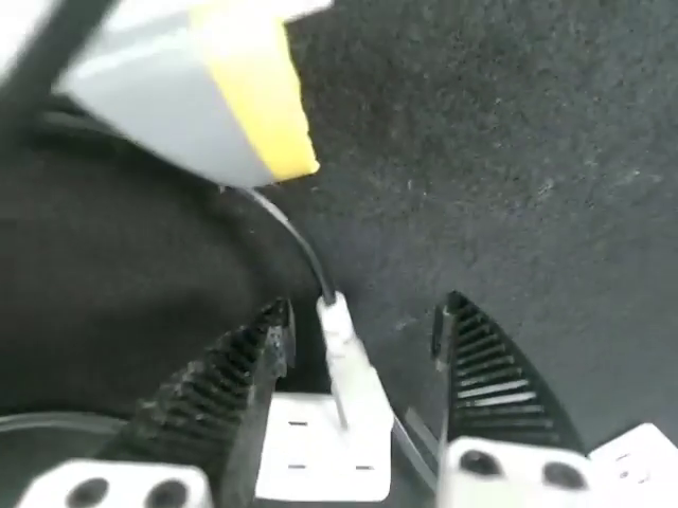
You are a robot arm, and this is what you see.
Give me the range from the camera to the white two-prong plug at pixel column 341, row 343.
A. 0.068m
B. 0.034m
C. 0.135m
C
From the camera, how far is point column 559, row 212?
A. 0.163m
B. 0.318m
A
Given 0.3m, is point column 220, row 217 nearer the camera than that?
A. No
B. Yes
B
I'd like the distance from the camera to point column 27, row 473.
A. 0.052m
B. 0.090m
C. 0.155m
C
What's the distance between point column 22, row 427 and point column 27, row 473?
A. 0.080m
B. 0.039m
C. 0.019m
C
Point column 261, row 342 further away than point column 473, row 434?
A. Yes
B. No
A
